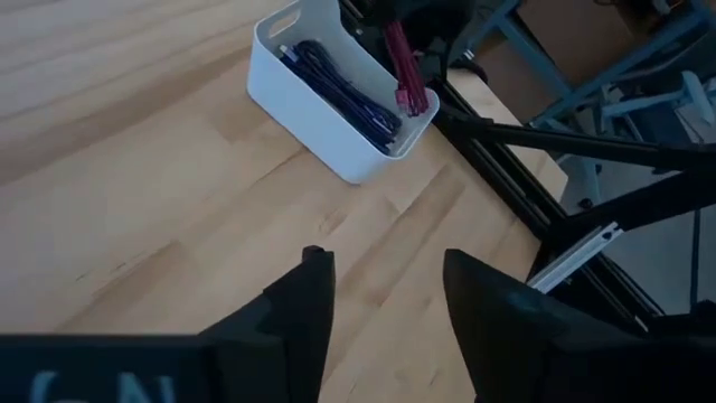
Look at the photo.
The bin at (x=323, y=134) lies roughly 292 mm from the fingertips.
